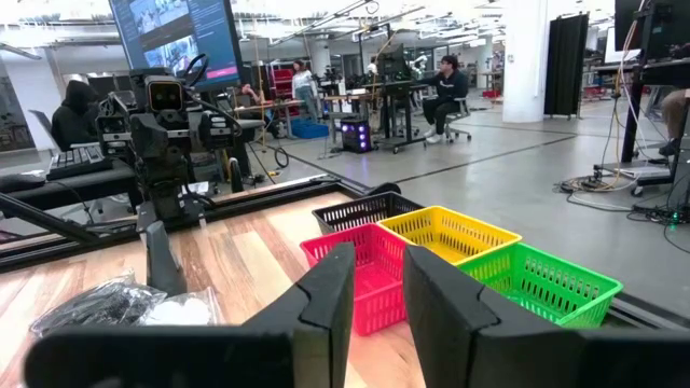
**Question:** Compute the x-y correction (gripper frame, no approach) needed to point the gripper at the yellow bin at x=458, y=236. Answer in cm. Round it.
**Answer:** right: 15 and down: 17

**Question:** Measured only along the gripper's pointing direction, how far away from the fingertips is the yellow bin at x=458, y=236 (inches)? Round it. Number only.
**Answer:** 14

